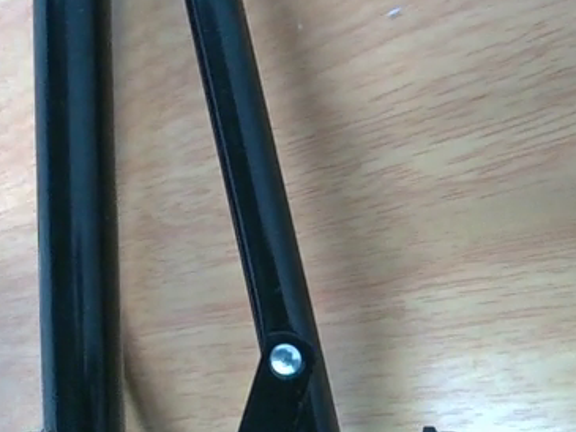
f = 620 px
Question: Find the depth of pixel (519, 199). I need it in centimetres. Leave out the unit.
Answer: 13.3

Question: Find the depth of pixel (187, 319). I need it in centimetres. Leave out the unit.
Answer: 17.7

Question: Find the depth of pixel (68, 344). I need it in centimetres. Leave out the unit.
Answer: 13.4

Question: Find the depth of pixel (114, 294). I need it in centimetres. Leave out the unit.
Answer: 14.1

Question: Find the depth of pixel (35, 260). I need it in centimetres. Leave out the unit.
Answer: 21.0

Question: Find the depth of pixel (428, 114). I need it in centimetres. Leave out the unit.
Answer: 14.2

